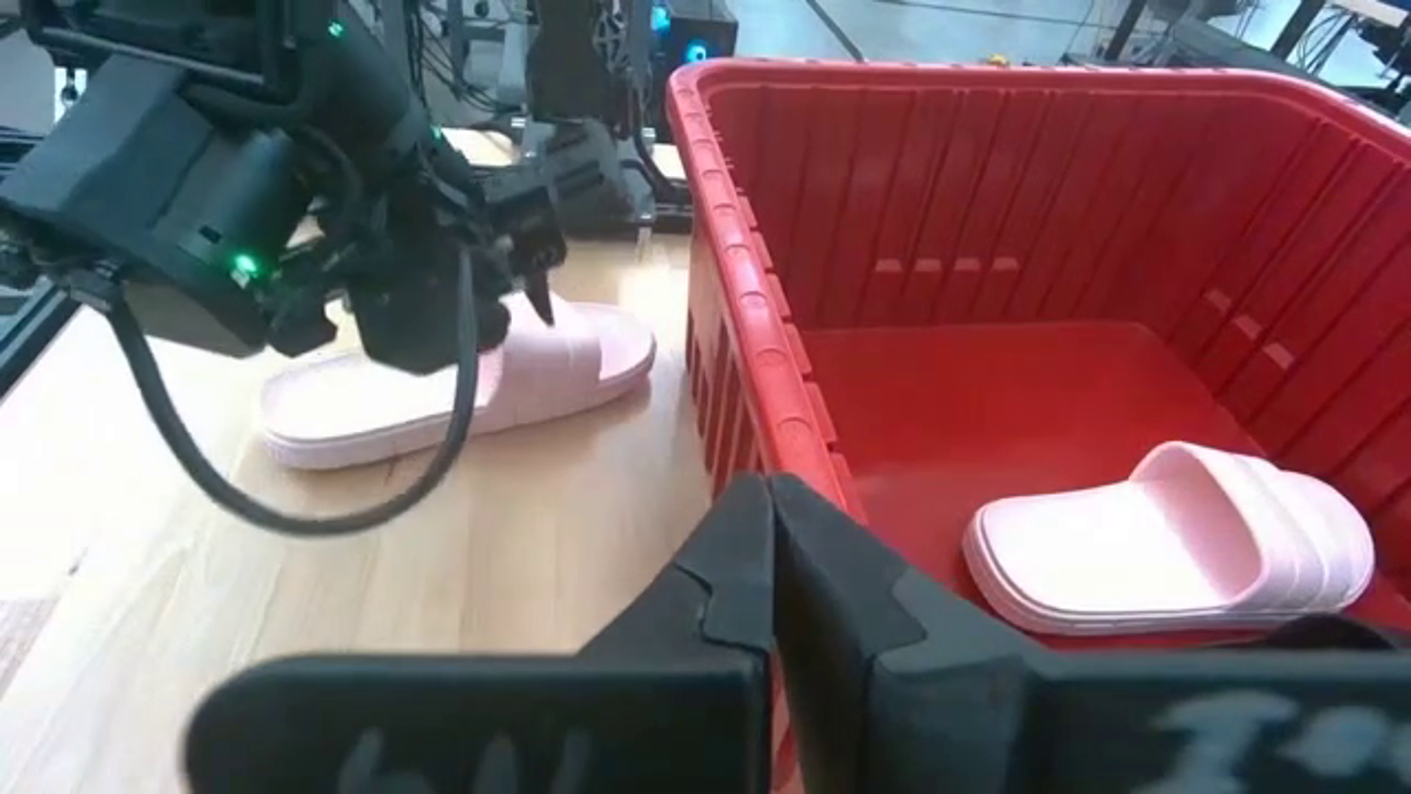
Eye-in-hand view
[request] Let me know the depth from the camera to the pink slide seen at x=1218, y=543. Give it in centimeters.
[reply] Maybe 39.7 cm.
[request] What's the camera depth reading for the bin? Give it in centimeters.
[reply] Approximately 56.9 cm.
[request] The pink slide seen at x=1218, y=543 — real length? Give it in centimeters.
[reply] 23.7 cm end to end.
